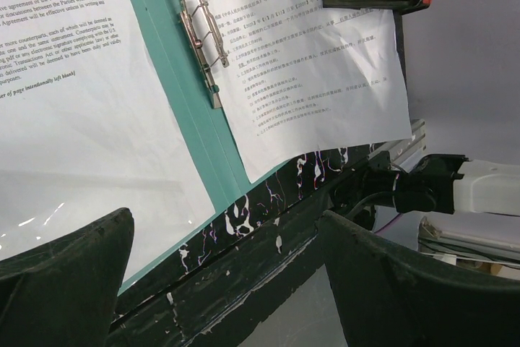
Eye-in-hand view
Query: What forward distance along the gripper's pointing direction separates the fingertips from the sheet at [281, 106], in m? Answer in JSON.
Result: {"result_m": 0.238}
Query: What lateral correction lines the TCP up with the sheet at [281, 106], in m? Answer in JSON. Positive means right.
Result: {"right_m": 0.067}
